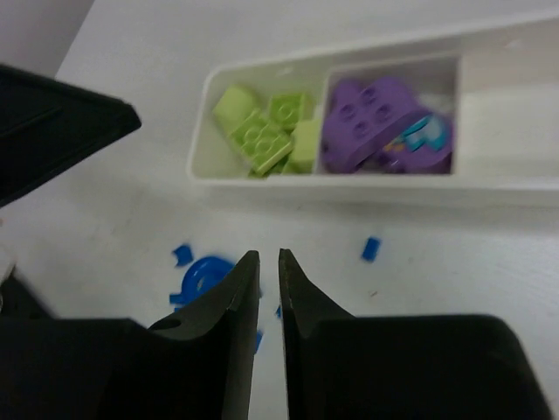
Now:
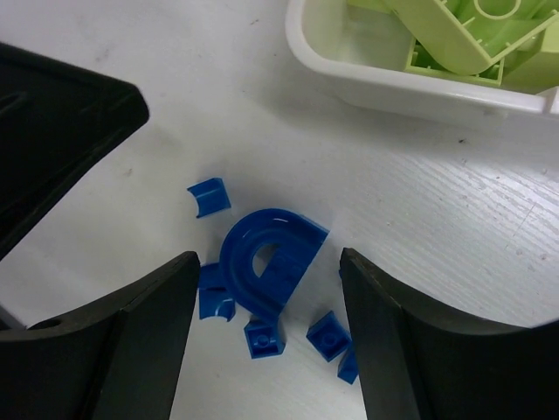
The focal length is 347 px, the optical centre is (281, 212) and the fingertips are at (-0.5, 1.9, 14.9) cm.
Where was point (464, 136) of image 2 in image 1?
[299, 204]
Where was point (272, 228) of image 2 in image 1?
[208, 267]
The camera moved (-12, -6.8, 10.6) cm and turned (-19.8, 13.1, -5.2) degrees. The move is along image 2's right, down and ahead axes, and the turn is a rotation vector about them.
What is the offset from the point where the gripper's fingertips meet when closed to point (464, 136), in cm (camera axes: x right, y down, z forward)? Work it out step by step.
Match in image 1: (299, 204)
Lens distortion: small
Corrected for the turn = (299, 204) rotated by (19.8, -13.1, 5.2) degrees = (223, 75)
Shift in x = 223 - 464 = -241 px
Pixels from centre = 223 - 281 = -58 px
Depth = (focal length * move right - pixels from centre * move ahead) / shift = (347 * (-12) - (-58) * 10.6) / (-241) = (-4164 - (-614.8)) / (-241) = -3549.2 / (-241) = 14.7 cm
Right of the camera ~ 7.9 cm
Down from the camera ~ -3.3 cm
Offset = (right, down, depth) - fingertips = (7.9, -3.3, 14.7) - (-0.5, 1.9, 14.9) = (8.4, -5.2, -0.2) cm
Between the fingers? no
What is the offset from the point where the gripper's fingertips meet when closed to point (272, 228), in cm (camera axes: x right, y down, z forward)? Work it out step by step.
Match in image 1: (208, 267)
Lens distortion: small
Corrected for the turn = (208, 267) rotated by (19.8, -13.1, 5.2) degrees = (118, 134)
Shift in x = 118 - 272 = -154 px
Pixels from centre = 118 - 281 = -163 px
Depth = (focal length * move right - pixels from centre * move ahead) / shift = (347 * (-12) - (-163) * 10.6) / (-154) = (-4164 - (-1727.8)) / (-154) = -2436.2 / (-154) = 15.8 cm
Right of the camera = (x - centre x) * depth / focal length = (272 - 281) * 15.8 / 347 = -0.4 cm
Down from the camera = (y - centre y) * depth / focal length = (228 - 212) * 15.8 / 347 = 0.7 cm
Offset = (right, down, depth) - fingertips = (-0.4, 0.7, 15.8) - (-0.5, 1.9, 14.9) = (0.1, -1.2, 0.9) cm
Between the fingers? maybe
